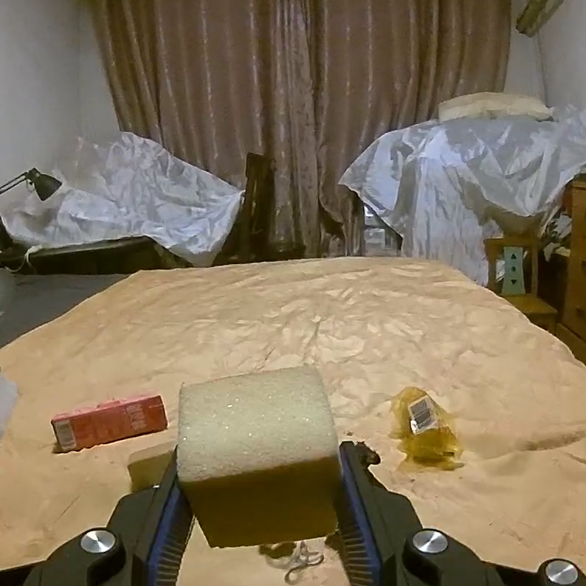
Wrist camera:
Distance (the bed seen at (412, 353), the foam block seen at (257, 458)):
63.7 centimeters.
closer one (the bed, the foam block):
The foam block.
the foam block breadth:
3.7 centimeters.
